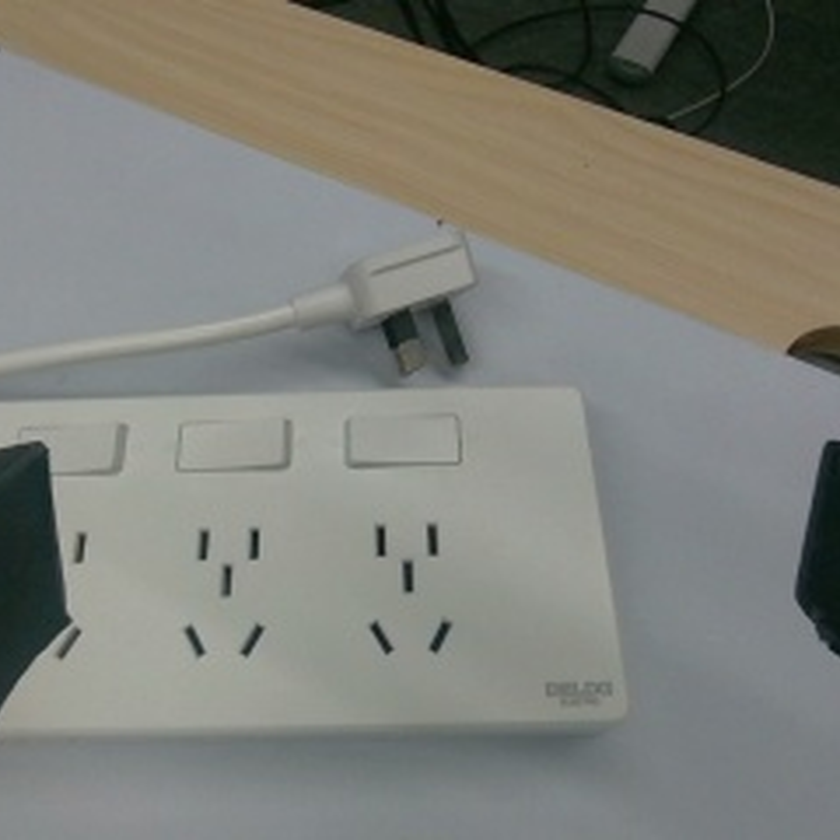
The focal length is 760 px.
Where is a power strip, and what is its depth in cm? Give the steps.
Position in the image: (334, 547)
Endpoints: (190, 399), (193, 731)
Size in pixels = sqrt((193 - 190)^2 + (731 - 399)^2) = 332 px
Physical size: about 8.4 cm
Distance from the camera = focal length * physical size / size in pixels = 760 * 8.4 / 332 = 19.2 cm
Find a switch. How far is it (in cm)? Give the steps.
Position in the image: (411, 439)
Endpoints: (347, 443), (459, 438)
Size in pixels = sqrt((459 - 347)^2 + (443 - 438)^2) = 112 px
Physical size: about 2.9 cm
Distance from the camera = focal length * physical size / size in pixels = 760 * 2.9 / 112 = 19.7 cm
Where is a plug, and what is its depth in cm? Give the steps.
Position in the image: (397, 288)
Endpoints: (372, 256), (414, 368)
Size in pixels = sqrt((414 - 372)^2 + (368 - 256)^2) = 120 px
Physical size: about 3.4 cm
Distance from the camera = focal length * physical size / size in pixels = 760 * 3.4 / 120 = 21.5 cm
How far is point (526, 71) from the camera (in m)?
1.22
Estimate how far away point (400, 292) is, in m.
0.21
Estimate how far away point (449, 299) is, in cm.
24.7
